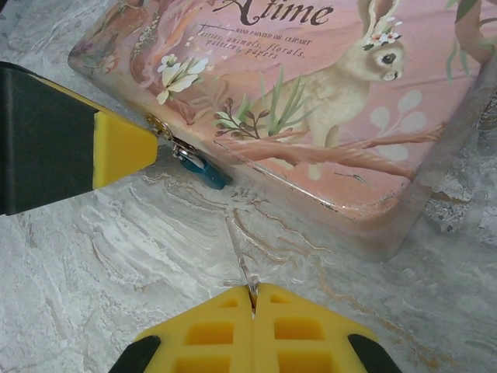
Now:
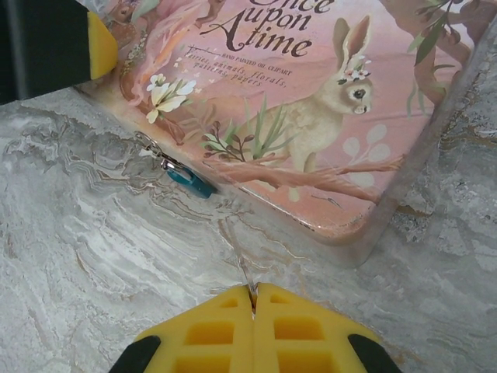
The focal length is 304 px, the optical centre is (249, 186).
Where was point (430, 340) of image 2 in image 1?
[470, 343]
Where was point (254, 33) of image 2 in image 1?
[270, 5]
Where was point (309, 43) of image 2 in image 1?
[330, 9]
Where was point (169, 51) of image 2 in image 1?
[181, 31]
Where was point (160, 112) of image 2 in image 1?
[170, 92]
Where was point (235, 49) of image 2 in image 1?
[250, 23]
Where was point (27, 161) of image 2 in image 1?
hidden
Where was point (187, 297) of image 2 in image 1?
[200, 288]
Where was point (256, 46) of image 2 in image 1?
[272, 18]
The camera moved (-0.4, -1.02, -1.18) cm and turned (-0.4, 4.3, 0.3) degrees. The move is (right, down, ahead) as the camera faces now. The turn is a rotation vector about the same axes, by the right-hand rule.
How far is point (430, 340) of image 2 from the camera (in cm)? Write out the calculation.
In image 1: (470, 343)
Lens distortion: small
Without the rotation = (470, 343) rotated by (0.4, -4.3, -0.3) degrees = (437, 332)
Disparity in y = 332 - 340 = -8 px, too small to triangulate
Depth: about 15.2 cm
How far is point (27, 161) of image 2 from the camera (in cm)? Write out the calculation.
In image 1: hidden, so can't triangulate
Depth: about 33.9 cm
